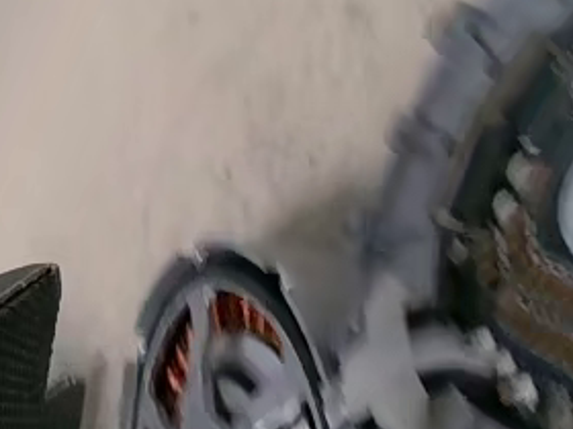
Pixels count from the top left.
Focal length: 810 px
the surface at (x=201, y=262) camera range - 6 in
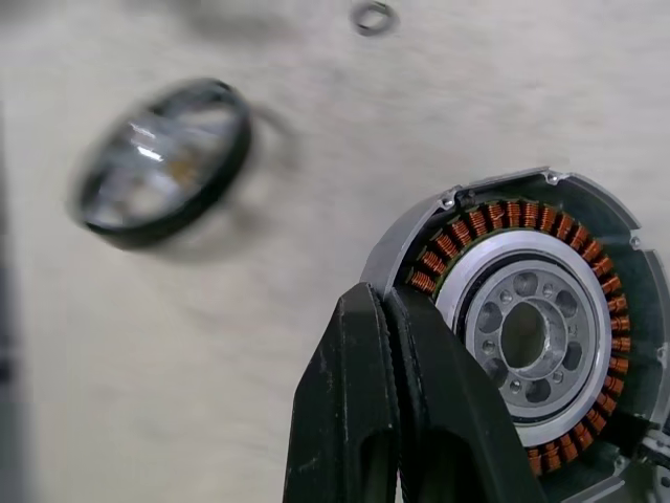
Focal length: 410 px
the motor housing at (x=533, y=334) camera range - 4 in
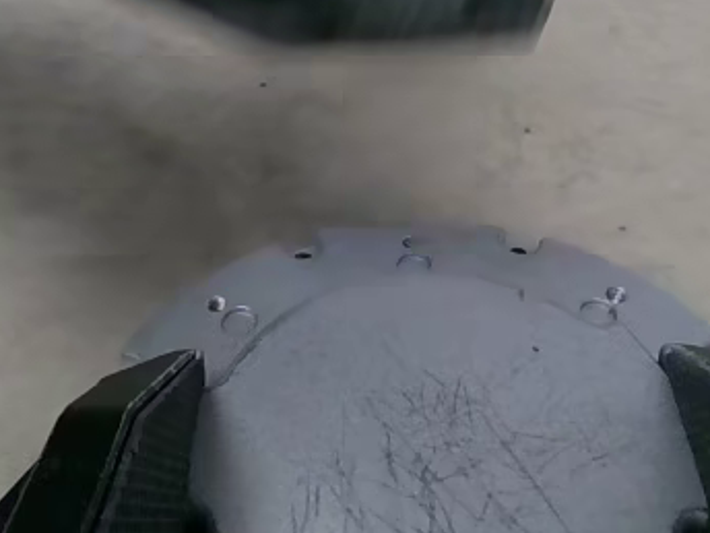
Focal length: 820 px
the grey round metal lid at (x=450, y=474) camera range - 4 in
